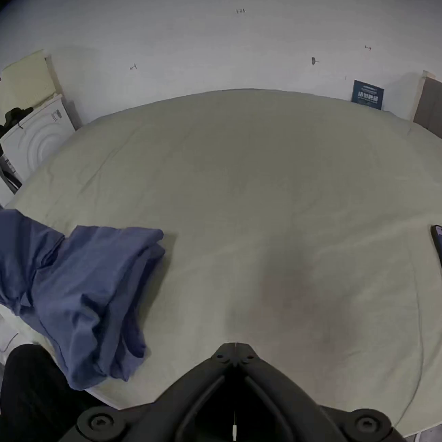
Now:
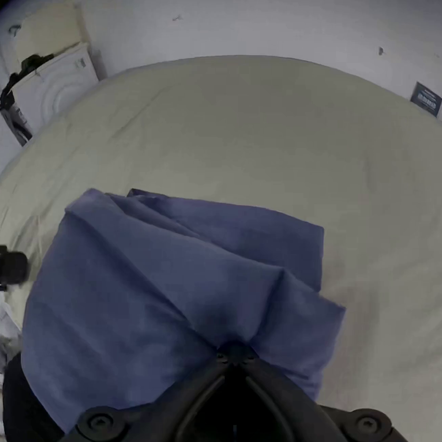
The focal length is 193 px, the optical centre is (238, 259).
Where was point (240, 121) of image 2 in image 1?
[155, 170]
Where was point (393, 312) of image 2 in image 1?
[236, 281]
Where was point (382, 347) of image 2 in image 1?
[225, 307]
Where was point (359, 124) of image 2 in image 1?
[253, 144]
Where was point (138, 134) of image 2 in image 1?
[95, 189]
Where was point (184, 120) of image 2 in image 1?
[123, 175]
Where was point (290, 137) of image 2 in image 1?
[184, 175]
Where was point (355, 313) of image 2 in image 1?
[200, 283]
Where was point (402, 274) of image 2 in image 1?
[249, 253]
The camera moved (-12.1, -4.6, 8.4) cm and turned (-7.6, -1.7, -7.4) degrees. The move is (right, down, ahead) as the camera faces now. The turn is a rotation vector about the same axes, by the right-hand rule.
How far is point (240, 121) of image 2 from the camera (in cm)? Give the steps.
Same point in image 1: (155, 170)
Lens distortion: too large to triangulate
Depth ≈ 20.8 cm
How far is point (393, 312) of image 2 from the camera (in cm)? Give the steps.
Same point in image 1: (236, 281)
Lens distortion: too large to triangulate
Depth ≈ 11.8 cm
